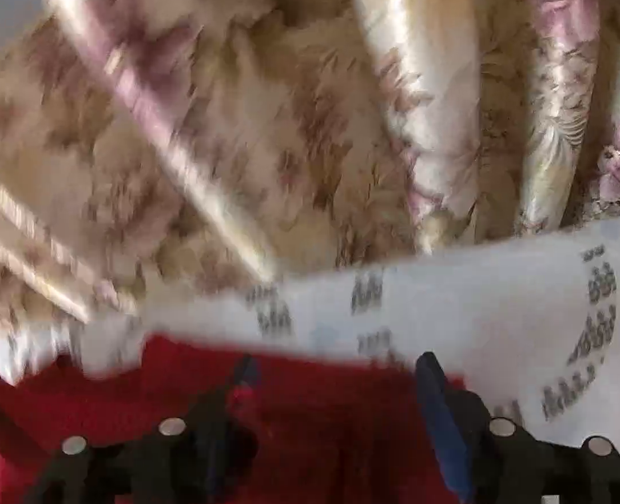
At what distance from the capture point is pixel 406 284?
203mm

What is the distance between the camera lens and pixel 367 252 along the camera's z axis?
20.85 inches

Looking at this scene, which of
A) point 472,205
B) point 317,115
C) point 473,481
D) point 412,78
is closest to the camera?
point 473,481

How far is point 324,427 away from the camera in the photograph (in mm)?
151

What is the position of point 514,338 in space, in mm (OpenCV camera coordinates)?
(108, 45, 160)

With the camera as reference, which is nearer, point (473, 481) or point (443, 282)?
point (473, 481)

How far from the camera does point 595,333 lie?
14.0 cm

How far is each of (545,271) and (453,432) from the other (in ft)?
0.48

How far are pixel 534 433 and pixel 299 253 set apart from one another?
27.2cm

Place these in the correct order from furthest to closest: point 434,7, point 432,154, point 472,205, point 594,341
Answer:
point 472,205 > point 432,154 > point 434,7 > point 594,341

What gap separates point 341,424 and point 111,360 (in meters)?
0.20

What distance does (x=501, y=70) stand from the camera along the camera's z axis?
0.887 ft

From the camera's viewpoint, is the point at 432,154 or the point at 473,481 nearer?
the point at 473,481

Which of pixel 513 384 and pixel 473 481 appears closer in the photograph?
pixel 473 481

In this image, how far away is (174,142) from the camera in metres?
0.24

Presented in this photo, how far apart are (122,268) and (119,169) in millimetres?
124

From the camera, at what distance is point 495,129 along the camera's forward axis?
32.9cm

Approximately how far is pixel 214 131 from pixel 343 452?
0.718ft

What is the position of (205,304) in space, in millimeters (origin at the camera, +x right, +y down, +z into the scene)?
(-77, 38, 250)

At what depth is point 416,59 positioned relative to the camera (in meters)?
0.19

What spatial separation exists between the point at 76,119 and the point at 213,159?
0.19 m

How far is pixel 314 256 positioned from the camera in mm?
376

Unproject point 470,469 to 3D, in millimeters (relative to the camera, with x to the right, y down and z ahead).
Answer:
(35, 48, 61)
